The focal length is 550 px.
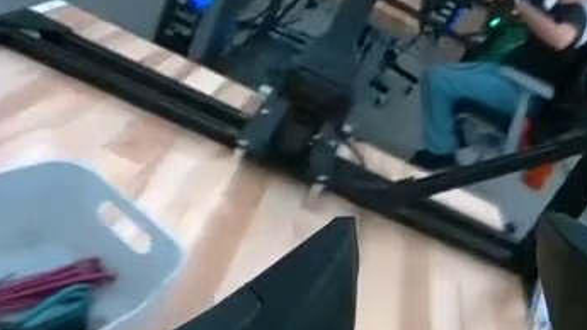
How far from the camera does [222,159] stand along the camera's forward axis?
70.0 cm

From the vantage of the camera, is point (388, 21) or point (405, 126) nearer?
point (388, 21)

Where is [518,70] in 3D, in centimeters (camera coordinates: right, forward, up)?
(95.6, 221.4, 40.3)

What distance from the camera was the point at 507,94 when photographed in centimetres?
226.3

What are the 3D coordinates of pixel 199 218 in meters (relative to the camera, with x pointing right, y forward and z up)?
(-0.092, 0.595, -0.054)

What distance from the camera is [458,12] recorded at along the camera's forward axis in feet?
8.300

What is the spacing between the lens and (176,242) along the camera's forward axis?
432 mm

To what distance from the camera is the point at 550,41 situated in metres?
2.187

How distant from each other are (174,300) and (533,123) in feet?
6.847

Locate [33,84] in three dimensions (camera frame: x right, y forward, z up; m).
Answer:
(-0.286, 0.678, 0.092)

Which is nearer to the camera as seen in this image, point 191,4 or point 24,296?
point 24,296

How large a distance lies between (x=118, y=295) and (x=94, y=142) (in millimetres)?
225

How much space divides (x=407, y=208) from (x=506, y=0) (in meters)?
1.964

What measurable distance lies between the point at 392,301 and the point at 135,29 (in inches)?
102.83

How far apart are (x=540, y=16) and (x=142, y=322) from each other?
7.348 ft

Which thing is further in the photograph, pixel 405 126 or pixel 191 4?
pixel 405 126

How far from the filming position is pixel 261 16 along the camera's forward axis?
2.948 m

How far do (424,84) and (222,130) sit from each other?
1934mm

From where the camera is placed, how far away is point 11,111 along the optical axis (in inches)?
24.64

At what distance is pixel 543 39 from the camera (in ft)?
7.215

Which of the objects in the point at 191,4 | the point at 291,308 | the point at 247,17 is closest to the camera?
the point at 291,308

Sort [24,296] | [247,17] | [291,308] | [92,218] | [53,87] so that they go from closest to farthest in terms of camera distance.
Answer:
[291,308] → [24,296] → [92,218] → [53,87] → [247,17]

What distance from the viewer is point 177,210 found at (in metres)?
0.591
